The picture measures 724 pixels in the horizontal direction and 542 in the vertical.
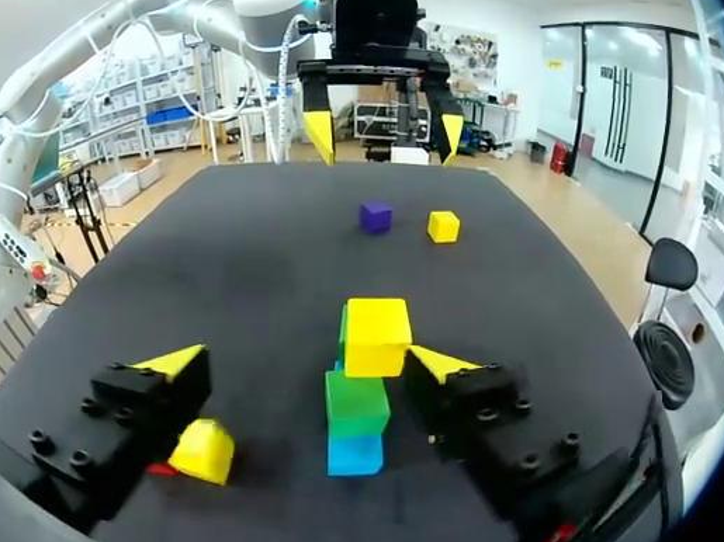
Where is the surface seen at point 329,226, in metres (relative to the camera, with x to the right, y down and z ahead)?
(-0.042, -0.058, 0.389)

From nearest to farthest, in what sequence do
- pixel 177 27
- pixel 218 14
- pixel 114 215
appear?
pixel 218 14, pixel 177 27, pixel 114 215

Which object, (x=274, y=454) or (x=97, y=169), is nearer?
(x=274, y=454)

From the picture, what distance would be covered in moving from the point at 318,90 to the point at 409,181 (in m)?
0.357

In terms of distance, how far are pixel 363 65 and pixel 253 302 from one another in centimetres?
24.1

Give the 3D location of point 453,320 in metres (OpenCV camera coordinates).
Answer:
(0.085, 0.046, 0.263)

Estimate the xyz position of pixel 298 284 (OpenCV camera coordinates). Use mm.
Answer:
(-63, 14, 294)

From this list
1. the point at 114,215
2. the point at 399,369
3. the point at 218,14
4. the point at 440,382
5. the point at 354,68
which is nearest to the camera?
the point at 440,382

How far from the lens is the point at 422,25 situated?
9.881 feet

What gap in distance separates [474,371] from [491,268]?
27.6cm

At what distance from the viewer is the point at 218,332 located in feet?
0.770

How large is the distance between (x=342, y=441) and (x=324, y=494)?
0.042 meters

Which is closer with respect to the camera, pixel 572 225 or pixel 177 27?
pixel 177 27

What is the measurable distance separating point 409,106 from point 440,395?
8.283 ft

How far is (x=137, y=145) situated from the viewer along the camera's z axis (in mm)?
3356

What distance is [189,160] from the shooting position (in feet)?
10.194

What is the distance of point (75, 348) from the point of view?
0.594ft

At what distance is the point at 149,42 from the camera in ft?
8.282

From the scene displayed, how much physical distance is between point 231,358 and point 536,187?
3400 millimetres

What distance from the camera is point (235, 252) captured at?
0.332 meters

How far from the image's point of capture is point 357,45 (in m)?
0.204

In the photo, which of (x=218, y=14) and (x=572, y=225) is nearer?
(x=218, y=14)

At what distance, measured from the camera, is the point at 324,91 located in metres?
0.199
